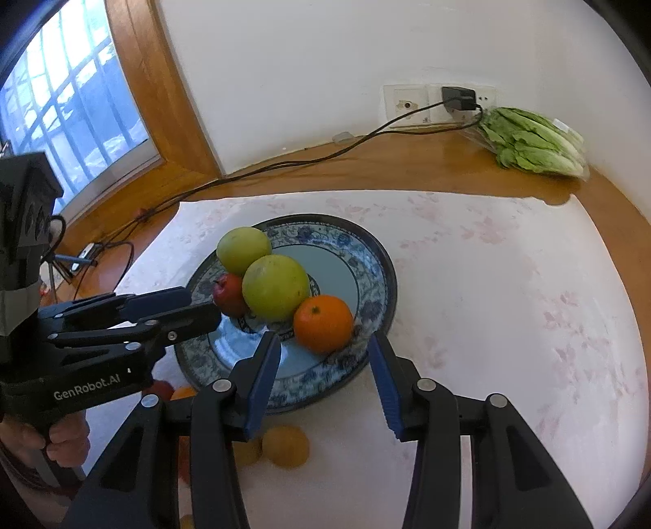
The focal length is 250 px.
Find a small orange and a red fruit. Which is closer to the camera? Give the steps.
Small orange: pixel (324, 318), depth ≈ 13.8 cm
Red fruit: pixel (227, 291), depth ≈ 17.1 cm
Comparison: 13.8 < 17.1
Answer: small orange
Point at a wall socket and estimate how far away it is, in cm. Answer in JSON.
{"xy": [401, 98], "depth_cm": 36.7}
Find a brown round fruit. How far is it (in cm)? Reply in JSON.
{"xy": [285, 445], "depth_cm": 10.6}
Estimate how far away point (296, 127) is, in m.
0.40
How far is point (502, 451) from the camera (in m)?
0.04
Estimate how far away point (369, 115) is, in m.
0.39
